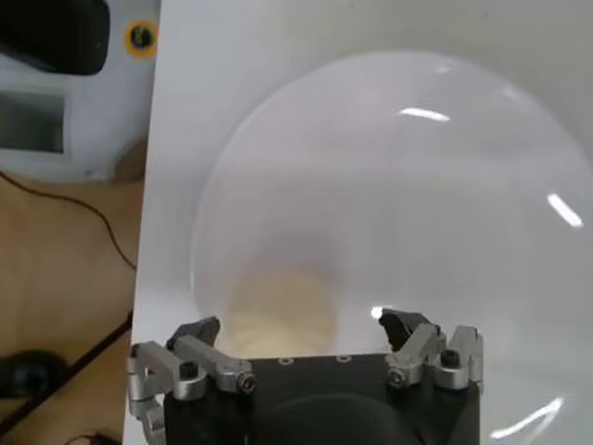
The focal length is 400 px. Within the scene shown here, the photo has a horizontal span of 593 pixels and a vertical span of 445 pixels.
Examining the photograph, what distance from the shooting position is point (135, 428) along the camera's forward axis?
306 mm

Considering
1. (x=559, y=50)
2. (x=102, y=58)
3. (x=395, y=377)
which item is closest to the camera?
(x=395, y=377)

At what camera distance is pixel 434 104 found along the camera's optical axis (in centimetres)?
31.5

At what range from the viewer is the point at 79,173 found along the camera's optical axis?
0.846 metres

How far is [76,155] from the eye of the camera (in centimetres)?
82.1

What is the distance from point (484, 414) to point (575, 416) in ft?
0.243

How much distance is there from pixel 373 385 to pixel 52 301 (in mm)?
1086

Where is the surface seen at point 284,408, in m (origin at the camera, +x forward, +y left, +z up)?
(0.134, 0.004, -0.063)

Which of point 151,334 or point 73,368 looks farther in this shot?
point 73,368

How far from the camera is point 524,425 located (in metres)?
0.315

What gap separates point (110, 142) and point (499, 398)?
0.811 m

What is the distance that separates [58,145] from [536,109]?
2.782ft

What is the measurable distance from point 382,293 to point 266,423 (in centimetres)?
20.6

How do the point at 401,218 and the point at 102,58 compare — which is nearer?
the point at 401,218

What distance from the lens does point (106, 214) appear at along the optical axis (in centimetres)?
101.3

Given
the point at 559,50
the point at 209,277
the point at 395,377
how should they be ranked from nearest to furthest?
the point at 395,377, the point at 209,277, the point at 559,50

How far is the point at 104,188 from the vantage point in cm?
101.5

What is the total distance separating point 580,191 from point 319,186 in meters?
0.203

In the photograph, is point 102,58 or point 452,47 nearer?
point 452,47

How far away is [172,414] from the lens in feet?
0.443

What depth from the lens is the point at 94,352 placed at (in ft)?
2.848

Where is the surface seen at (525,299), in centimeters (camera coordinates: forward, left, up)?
(32.0, -18.2, -6.1)

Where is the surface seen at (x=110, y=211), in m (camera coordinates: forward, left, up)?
(1.014, 0.485, 0.030)
